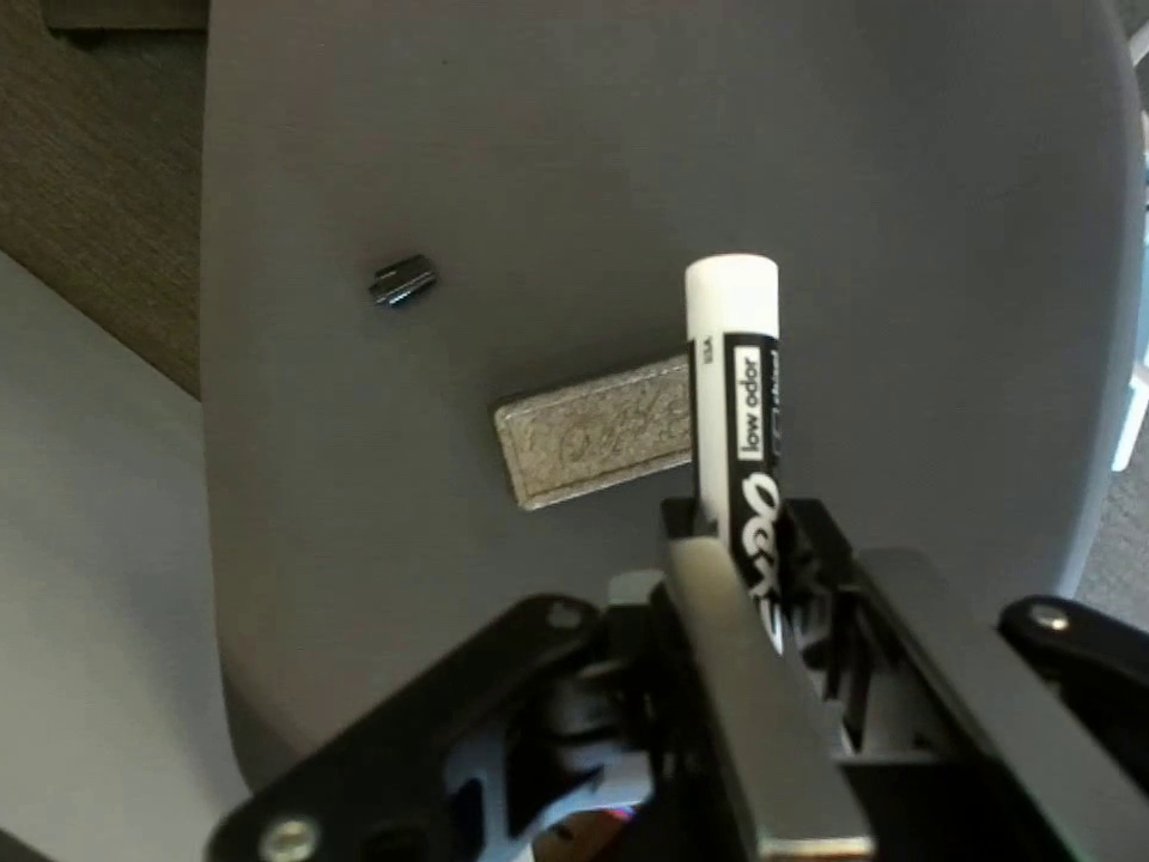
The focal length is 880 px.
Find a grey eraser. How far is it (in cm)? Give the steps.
Pixel: (594, 435)
Opposite edges: (585, 381), (617, 484)
Apparent span = √((617 − 585)² + (484 − 381)²) = 108 px
Physical span ≈ 5.0 cm
Distance = focal length × physical span ÷ apparent span = 880 × 5.0 ÷ 108 = 40.7 cm
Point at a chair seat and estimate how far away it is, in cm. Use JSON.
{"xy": [391, 600], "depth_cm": 43.3}
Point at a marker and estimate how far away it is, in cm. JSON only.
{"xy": [735, 396], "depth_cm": 15.7}
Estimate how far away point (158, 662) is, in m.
0.59
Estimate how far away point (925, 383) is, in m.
0.46
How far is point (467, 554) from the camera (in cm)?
43.0
